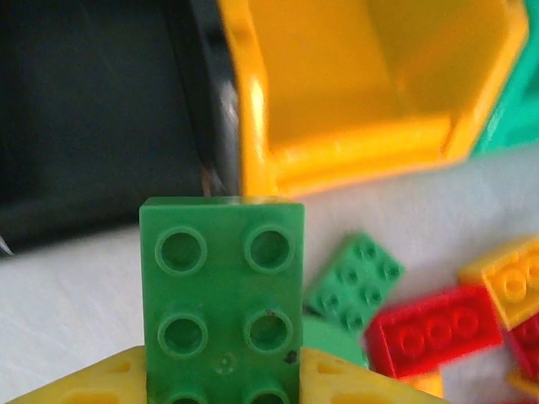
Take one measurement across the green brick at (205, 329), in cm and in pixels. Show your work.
True size ≈ 3.0 cm
Edge pixels: (144, 329), (301, 329)
Size in the image = 301 - 144 = 157 px
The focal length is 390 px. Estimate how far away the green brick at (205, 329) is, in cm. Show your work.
Distance from the camera = focal length × true size / size in the image = 390 × 3.0 / 157 = 7.5 cm
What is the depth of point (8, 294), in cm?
19.6
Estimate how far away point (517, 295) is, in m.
0.206
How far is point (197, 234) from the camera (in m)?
0.071
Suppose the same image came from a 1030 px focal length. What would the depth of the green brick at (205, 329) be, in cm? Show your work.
Distance from the camera = focal length × true size / size in the image = 1030 × 3.0 / 157 = 19.7 cm
